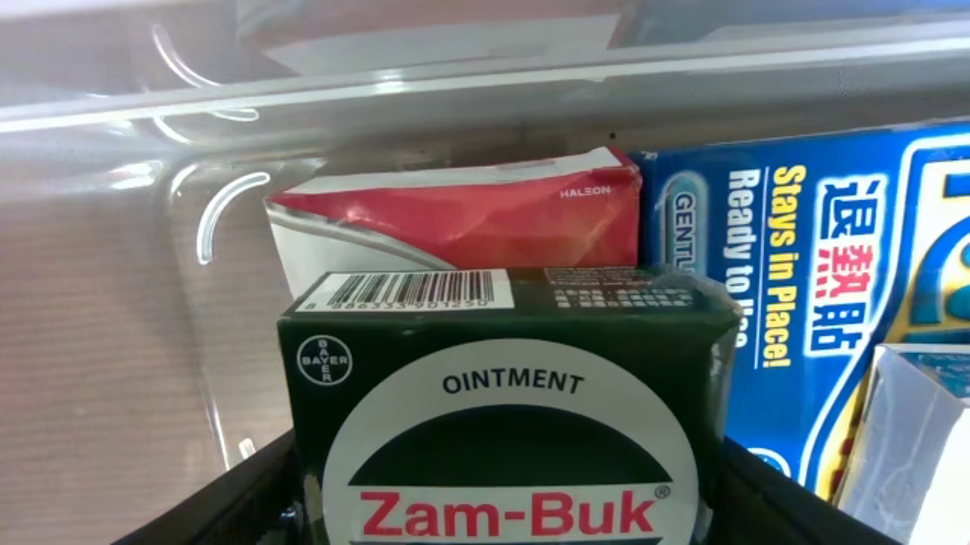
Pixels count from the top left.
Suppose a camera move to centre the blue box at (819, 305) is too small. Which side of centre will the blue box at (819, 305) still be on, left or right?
right

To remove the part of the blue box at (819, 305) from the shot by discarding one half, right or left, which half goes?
right

